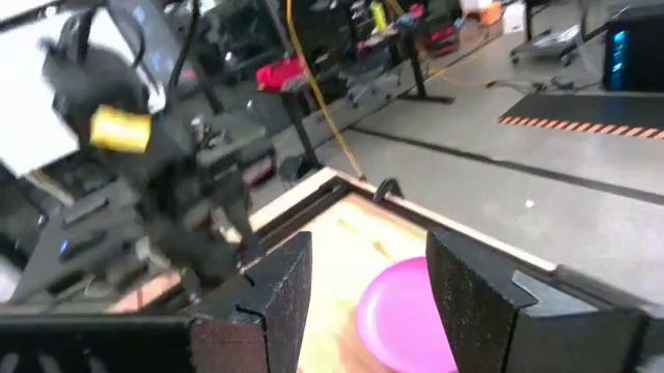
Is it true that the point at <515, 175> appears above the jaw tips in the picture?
yes
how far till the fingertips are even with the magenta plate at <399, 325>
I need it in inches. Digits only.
11.6
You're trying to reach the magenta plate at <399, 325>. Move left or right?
right
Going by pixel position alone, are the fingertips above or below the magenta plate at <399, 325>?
above
